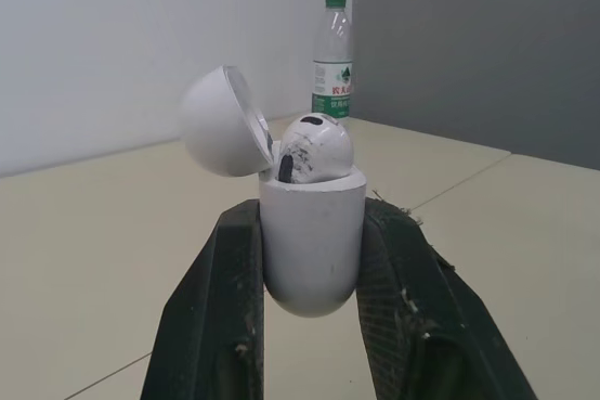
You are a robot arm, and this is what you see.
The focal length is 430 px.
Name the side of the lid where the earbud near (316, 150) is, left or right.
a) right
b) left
a) right
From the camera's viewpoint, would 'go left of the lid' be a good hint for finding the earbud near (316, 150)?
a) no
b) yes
a) no
